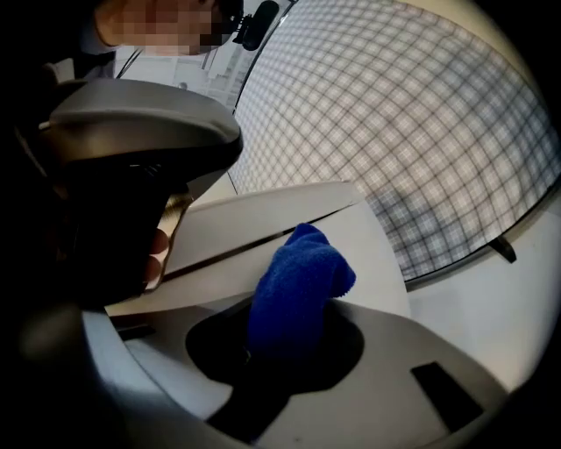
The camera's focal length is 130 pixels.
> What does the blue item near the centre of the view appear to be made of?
Soft, fuzzy fabric
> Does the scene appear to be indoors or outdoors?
The scene appears to be indoors.
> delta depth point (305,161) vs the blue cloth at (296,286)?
The gap is 0.553 meters.
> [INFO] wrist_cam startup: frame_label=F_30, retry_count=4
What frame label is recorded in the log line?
The recorded frame label is F_30.
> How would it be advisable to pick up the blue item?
Pinch its raised portion gently.
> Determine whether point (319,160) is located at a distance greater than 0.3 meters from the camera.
yep
